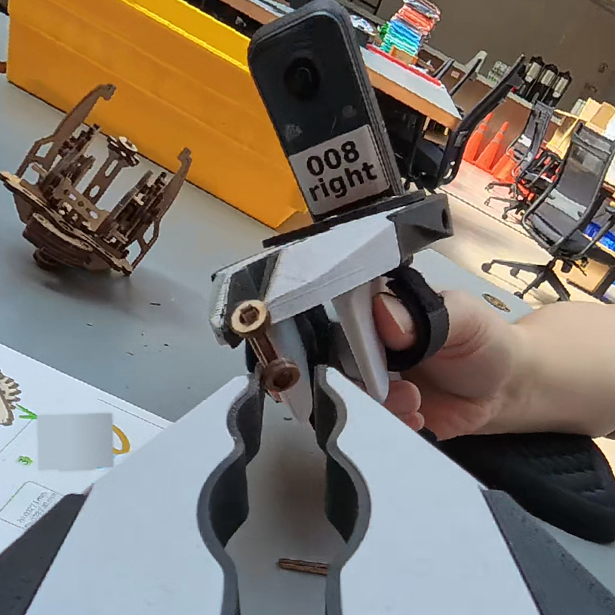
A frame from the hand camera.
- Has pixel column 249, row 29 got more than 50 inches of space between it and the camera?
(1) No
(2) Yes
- (2)
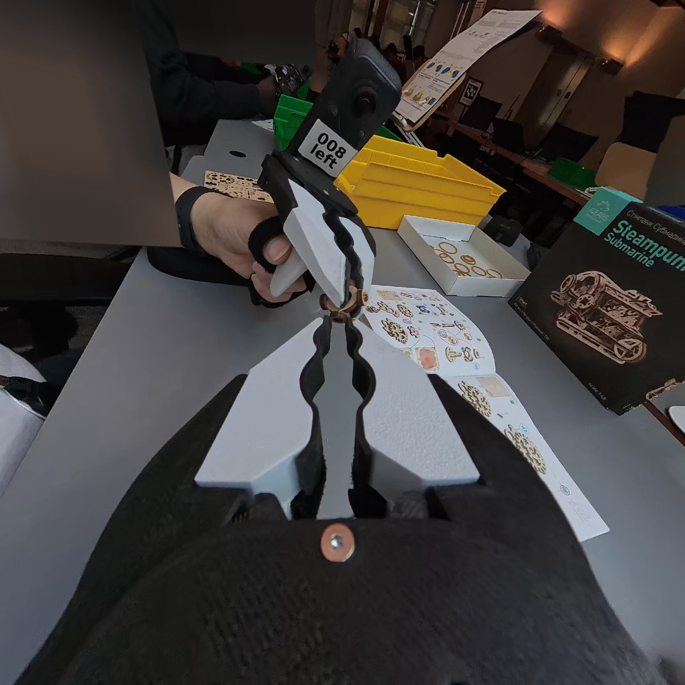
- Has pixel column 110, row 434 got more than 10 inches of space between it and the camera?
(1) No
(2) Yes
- (1)
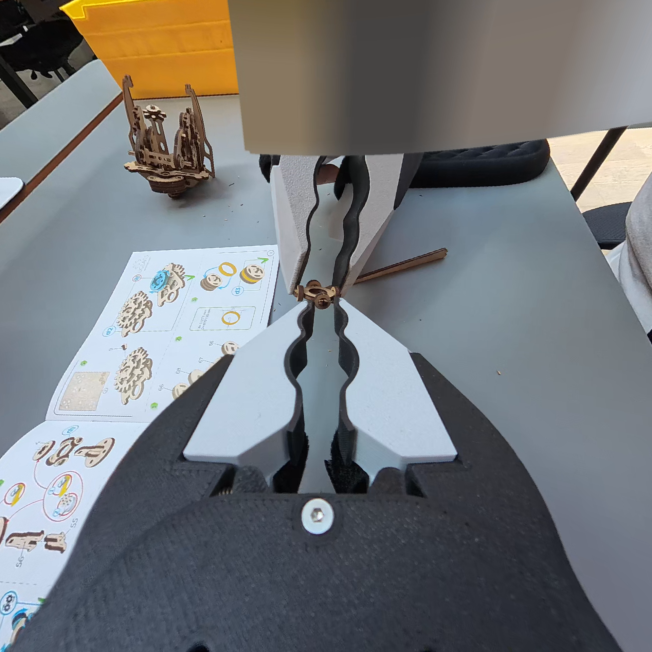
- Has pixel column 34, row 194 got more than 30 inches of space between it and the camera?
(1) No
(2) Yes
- (1)
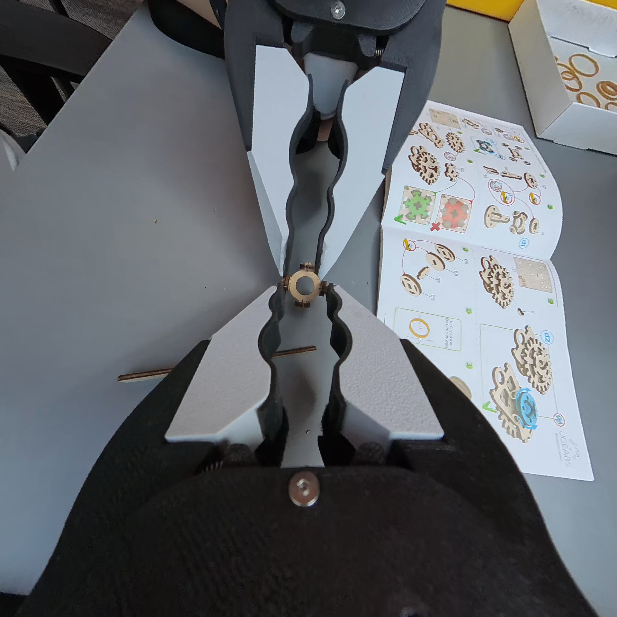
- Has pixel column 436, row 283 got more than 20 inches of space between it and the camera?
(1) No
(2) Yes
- (1)
